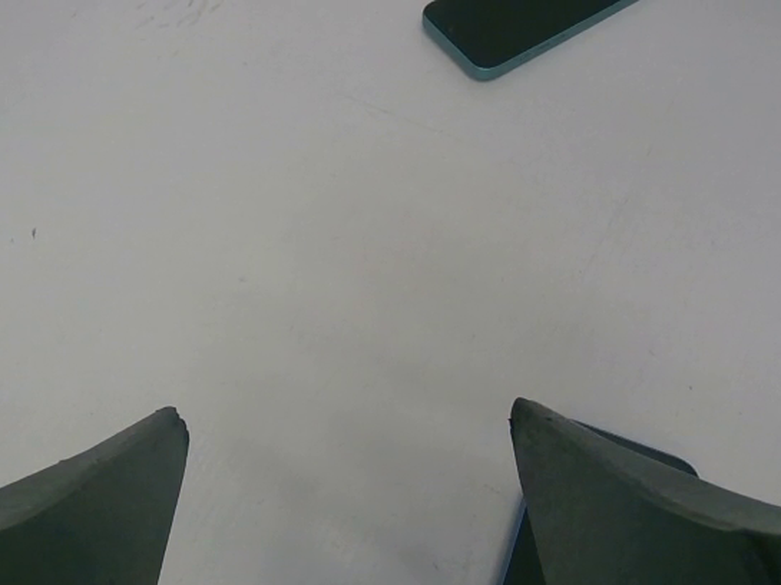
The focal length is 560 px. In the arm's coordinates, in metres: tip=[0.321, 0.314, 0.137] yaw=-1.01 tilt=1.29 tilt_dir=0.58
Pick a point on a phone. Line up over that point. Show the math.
Phone: at (490, 36)
Spot straight below the gripper: (373, 493)
Offset right in the image ≈ 0.080 m
Offset up in the image ≈ 0.277 m
Image right, in the arm's axes = (cos(yaw), sin(yaw)) = (cos(-1.01), sin(-1.01)) = (0.532, -0.847)
Image up, in the arm's axes = (-sin(yaw), cos(yaw)) = (0.847, 0.532)
Move = offset right × image right + offset up × image up = 0.080 × (0.532, -0.847) + 0.277 × (0.847, 0.532) = (0.277, 0.080) m
Target = tip + move = (0.321, 0.314) + (0.277, 0.080) = (0.598, 0.394) m
Distance to move = √(0.277² + 0.080²) = 0.288 m
Lined up before the move (within 0.02 m)? 0.288 ≥ 0.02, so no
